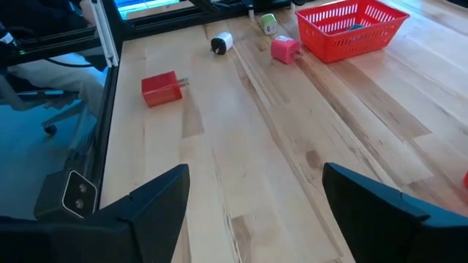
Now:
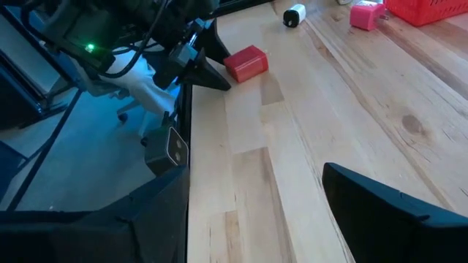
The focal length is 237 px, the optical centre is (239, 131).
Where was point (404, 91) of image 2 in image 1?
[310, 126]
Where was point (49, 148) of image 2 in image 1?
out of view
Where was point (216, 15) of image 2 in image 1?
[146, 35]
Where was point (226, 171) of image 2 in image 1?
hidden
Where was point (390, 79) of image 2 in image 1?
[300, 113]
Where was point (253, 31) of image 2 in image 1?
[182, 54]
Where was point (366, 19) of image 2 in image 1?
[284, 53]
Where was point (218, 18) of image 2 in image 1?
[147, 38]
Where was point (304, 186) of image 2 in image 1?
[213, 227]
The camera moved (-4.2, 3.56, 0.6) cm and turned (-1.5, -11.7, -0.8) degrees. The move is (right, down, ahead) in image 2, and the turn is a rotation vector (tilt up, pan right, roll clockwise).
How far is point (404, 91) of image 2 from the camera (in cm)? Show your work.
In image 1: (310, 126)
Lens distortion: small
Corrected for the turn = (310, 126) rotated by (1.5, 11.7, 0.8) degrees = (367, 120)
Disparity in x = 367 - 404 = -37 px
Pixels from centre = 367 - 239 = 128 px
Depth = (focal length * move right - pixels from centre * move ahead) / disparity = (237 * (-4.2) - 128 * 0.6) / (-37) = (-995.4 - 76.8) / (-37) = -1072.2 / (-37) = 29.0 cm
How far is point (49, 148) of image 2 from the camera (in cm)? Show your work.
In image 1: out of view, so can't triangulate
Depth by eye: about 184.4 cm
